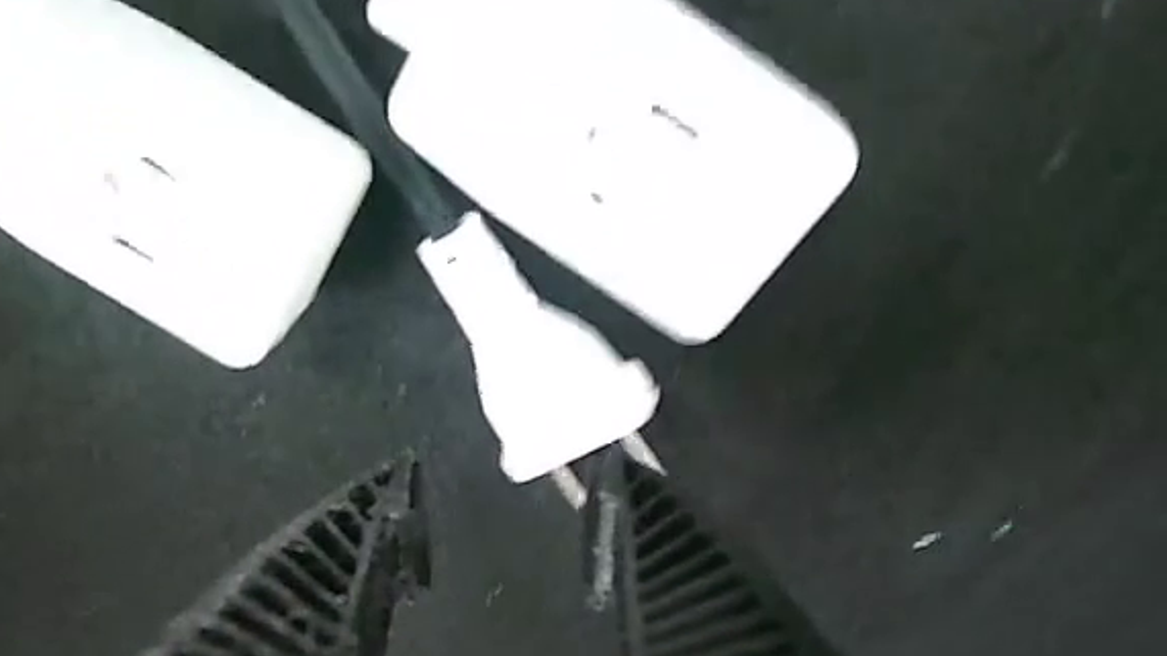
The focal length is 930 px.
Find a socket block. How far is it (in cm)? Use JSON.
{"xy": [133, 164], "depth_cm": 11.0}
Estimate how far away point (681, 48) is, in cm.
9.6
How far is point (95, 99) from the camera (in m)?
0.106
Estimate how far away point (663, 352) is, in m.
0.142
